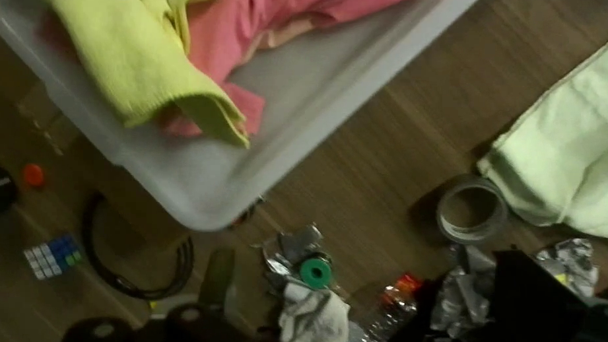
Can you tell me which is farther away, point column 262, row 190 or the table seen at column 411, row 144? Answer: The table seen at column 411, row 144 is farther.
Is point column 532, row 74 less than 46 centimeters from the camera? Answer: no
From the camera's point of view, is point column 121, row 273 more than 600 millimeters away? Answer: yes
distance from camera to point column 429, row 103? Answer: About 67 centimeters.
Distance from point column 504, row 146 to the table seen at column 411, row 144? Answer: Roughly 12 centimeters in a straight line.
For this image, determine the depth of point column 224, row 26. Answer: Around 37 centimeters.
